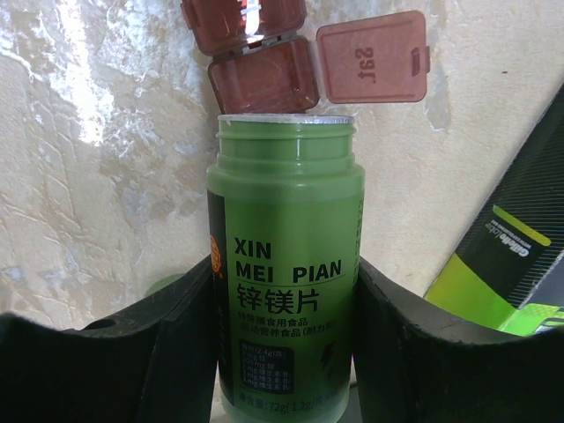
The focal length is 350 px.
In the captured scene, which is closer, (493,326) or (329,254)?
(329,254)

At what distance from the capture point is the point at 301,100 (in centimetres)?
13.4

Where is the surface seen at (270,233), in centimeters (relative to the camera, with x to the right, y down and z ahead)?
(-0.5, 0.4, 9.0)

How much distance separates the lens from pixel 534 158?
0.610 ft

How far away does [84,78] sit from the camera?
13.4 centimetres

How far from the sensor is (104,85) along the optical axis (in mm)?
136

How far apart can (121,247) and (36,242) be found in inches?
1.46

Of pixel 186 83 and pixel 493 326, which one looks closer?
pixel 186 83

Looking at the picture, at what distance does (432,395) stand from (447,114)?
0.152 meters

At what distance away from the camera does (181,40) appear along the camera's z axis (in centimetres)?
13.5

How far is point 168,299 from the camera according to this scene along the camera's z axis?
0.091 metres

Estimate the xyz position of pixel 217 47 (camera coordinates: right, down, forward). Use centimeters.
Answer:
(-2.5, -5.8, 11.9)

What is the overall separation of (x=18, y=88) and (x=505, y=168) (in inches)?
9.53

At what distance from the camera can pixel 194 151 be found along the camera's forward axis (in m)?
0.157

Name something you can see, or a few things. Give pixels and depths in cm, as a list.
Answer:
- uncapped green pill bottle (286, 256): 9.1 cm

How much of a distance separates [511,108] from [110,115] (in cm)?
19.7

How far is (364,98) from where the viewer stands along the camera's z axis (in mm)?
126

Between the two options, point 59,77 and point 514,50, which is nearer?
point 59,77
